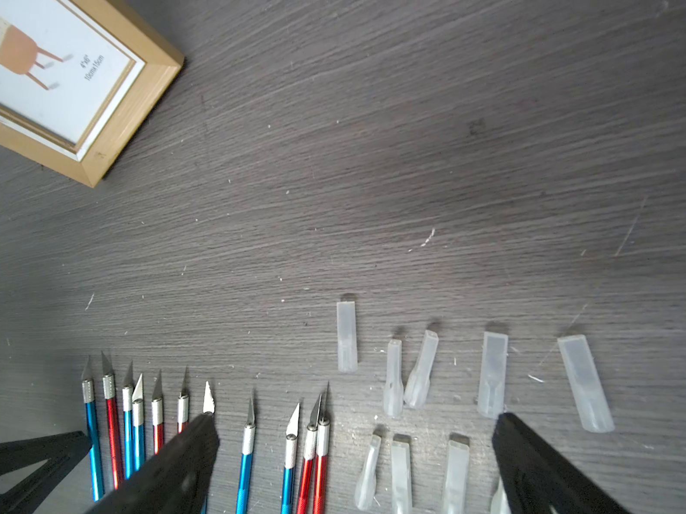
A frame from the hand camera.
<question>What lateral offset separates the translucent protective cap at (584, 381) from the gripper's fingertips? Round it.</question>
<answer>Right 0.11 metres.</answer>
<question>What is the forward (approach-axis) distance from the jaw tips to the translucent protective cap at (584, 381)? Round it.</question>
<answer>0.04 metres.</answer>
